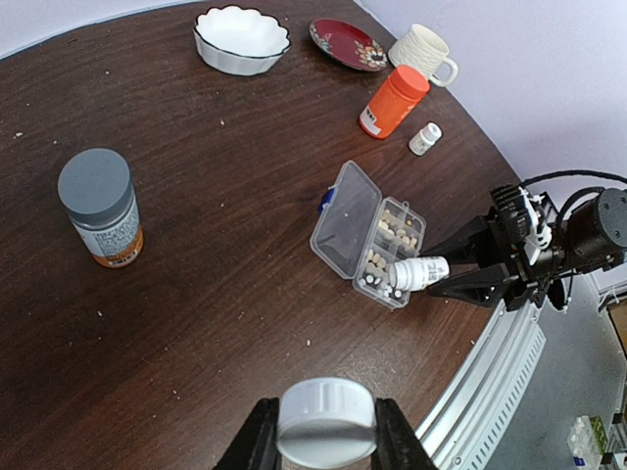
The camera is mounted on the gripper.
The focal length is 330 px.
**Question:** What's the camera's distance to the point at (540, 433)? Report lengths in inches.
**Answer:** 15.0 in.

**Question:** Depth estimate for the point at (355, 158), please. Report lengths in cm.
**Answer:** 42.7 cm.

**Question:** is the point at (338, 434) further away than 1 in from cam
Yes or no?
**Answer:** Yes.

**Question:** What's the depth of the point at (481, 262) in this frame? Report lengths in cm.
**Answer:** 33.0 cm.

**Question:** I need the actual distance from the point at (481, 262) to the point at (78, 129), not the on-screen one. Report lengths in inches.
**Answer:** 18.5 in.

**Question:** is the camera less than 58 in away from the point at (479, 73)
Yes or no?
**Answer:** Yes.

